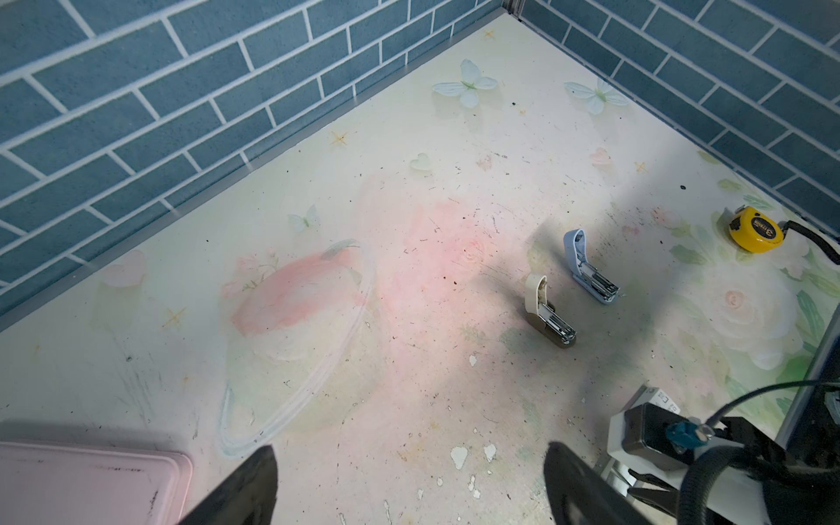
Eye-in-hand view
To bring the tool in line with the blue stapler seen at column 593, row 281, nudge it right.
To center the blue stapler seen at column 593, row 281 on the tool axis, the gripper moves 25.0 cm to the right and 8.2 cm down.
